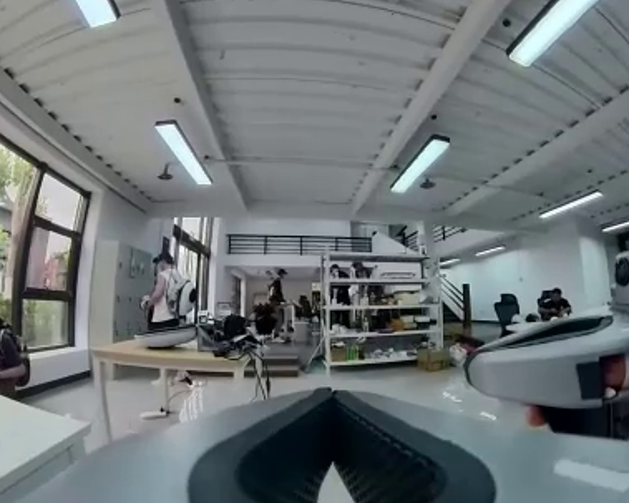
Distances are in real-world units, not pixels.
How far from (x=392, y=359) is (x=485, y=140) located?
3.300 metres

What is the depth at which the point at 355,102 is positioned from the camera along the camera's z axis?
84.66 inches

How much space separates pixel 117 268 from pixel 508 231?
6911 millimetres

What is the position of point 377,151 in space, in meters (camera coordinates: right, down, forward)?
(0.766, -1.238, 2.935)

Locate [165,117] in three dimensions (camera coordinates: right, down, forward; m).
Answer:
(-1.543, -1.402, 2.237)

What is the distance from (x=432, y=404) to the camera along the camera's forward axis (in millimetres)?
2110

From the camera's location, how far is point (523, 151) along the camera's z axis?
2.494m

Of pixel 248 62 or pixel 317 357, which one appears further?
pixel 317 357

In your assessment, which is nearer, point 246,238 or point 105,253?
point 105,253

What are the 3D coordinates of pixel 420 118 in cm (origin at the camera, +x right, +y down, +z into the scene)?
(98.9, -127.3, 211.8)

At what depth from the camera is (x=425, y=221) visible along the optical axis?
14.680ft

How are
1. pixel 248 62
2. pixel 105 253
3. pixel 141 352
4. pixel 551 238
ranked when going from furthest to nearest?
1. pixel 551 238
2. pixel 105 253
3. pixel 248 62
4. pixel 141 352

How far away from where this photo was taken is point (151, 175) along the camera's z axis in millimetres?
3372

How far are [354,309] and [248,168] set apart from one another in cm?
252.4

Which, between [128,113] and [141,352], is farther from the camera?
[128,113]

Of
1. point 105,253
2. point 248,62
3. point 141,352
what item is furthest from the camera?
point 105,253

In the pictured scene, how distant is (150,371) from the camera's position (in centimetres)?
312.4

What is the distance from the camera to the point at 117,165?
2967mm

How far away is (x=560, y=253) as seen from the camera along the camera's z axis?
3826 millimetres

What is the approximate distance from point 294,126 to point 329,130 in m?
0.375

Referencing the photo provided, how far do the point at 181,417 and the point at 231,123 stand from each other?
2.939m

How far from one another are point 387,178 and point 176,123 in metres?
2.760

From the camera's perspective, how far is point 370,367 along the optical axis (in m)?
3.646
